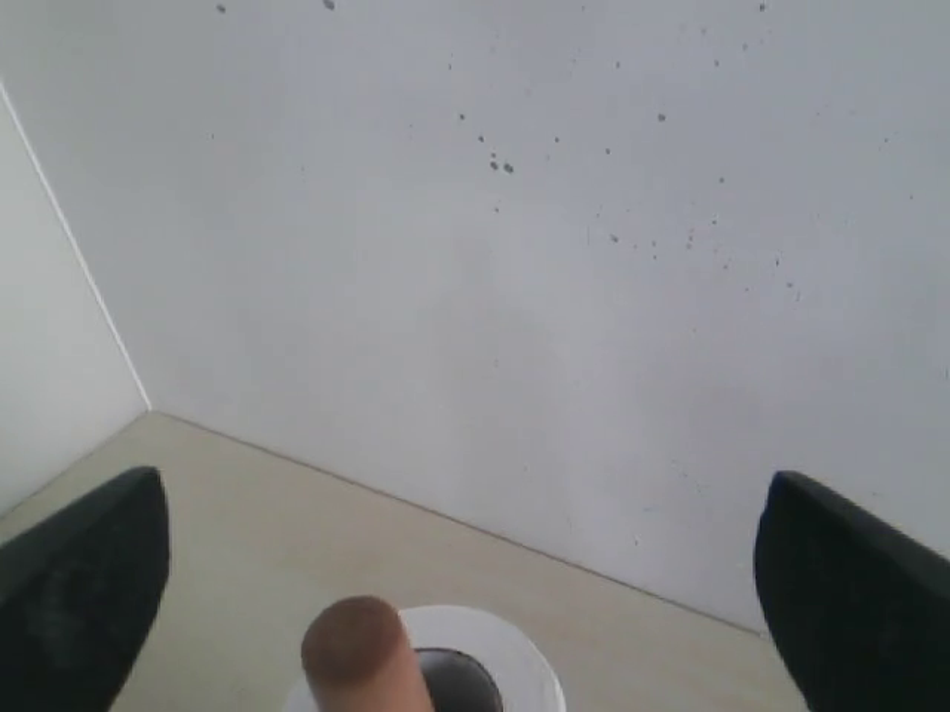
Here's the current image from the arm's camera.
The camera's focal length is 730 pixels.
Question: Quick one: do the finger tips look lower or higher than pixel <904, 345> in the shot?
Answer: lower

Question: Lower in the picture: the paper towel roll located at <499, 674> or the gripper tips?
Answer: the paper towel roll located at <499, 674>

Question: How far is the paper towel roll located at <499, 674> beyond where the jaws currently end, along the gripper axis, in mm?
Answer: ~65 mm

